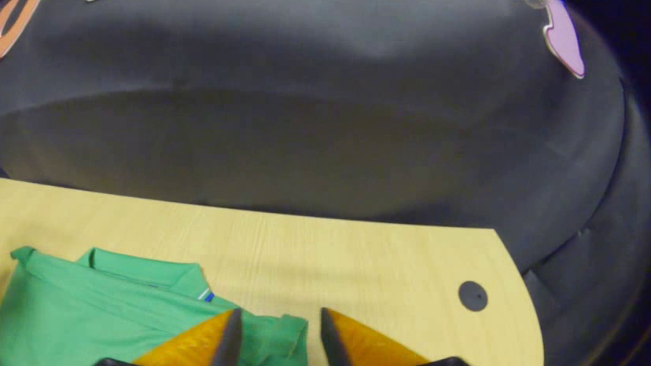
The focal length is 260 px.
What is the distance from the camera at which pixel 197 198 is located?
0.311 meters

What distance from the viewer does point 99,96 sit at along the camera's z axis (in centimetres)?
19.2

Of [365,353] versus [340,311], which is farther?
[340,311]

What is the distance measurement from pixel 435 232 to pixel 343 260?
0.176m

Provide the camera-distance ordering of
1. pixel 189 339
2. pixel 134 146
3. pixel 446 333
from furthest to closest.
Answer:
pixel 134 146
pixel 446 333
pixel 189 339

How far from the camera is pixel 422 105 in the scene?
0.831 feet

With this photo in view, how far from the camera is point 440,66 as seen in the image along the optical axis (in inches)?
8.76

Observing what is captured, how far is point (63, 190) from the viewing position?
257 mm

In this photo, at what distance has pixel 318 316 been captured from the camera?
0.217 meters

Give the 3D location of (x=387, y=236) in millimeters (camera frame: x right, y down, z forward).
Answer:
(89, 83, 340)

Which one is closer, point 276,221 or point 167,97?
point 167,97

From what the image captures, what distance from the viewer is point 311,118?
256 mm

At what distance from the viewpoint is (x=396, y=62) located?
221 mm

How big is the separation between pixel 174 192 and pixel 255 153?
13.9 cm

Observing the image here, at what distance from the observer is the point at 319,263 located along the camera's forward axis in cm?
27.7

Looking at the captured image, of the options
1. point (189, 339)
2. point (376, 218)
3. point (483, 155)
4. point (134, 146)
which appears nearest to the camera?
point (189, 339)

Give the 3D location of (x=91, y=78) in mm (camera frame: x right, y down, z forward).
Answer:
(-263, -157, 174)

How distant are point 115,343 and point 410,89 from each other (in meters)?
0.406

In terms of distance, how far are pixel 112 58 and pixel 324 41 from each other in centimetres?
23.0

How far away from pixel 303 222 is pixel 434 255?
195 millimetres

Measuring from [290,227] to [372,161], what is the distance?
140 millimetres

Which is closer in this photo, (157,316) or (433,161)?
(157,316)

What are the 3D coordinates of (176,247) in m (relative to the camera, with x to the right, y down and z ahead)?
(-0.171, 0.084, 0.247)
